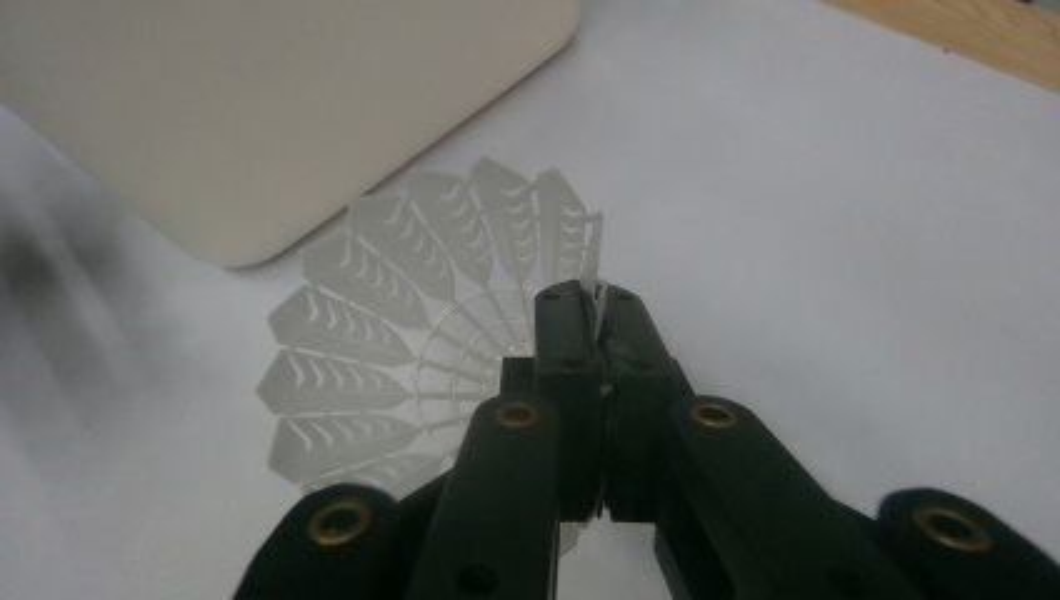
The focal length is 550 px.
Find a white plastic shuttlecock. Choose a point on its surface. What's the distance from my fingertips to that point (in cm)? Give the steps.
Where the fingertips would meet: pixel (572, 330), depth ≈ 11.2 cm
White plastic shuttlecock: pixel (403, 321), depth ≈ 16.3 cm
Ahead = object depth − fingertip depth = 16.3 − 11.2 = 5.1 cm
Right of the fingertips ≈ -4.6 cm
Down from the fingertips ≈ 0.0 cm
Total distance = √(ahead² + right² + down²) = √(5.1² + (-4.6)² + 0.0²) = 6.9 cm
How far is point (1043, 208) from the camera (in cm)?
23.1
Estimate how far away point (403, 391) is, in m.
0.16
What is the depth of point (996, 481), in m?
0.18
